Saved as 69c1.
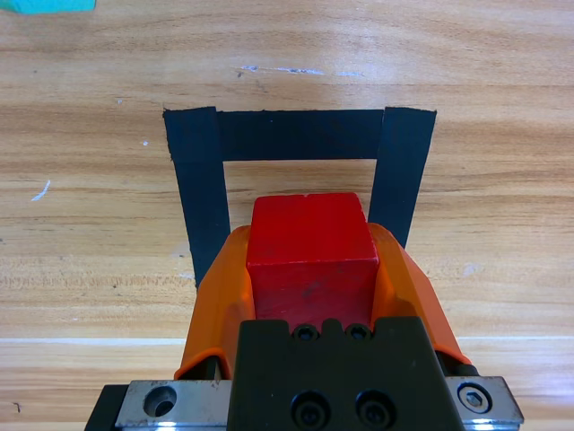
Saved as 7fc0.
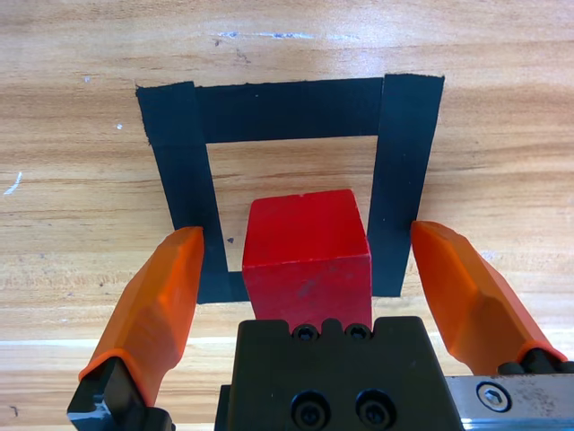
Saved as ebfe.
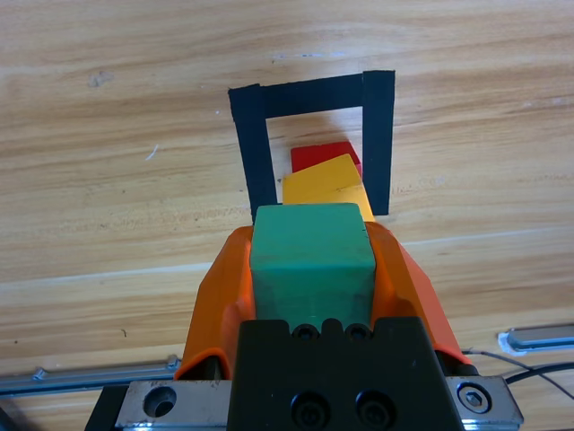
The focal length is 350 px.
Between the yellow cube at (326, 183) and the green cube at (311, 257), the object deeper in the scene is the yellow cube.
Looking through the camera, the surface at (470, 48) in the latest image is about 21 cm away.
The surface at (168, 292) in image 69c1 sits 18 cm from the camera.
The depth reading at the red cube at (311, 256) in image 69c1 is 11 cm.
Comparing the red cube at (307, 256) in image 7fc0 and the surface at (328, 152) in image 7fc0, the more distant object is the surface at (328, 152) in image 7fc0.
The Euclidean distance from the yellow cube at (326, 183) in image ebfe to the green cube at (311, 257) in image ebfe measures 7 cm.
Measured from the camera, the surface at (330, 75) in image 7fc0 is 12 cm away.
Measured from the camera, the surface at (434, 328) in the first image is 9 cm away.
